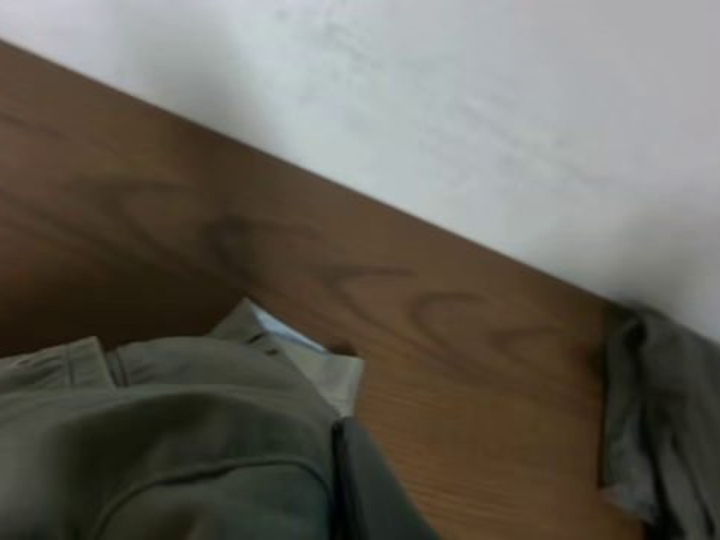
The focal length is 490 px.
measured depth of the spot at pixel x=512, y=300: 54.5 cm
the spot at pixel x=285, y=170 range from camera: 46.2 cm
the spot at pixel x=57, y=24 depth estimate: 35.5 cm
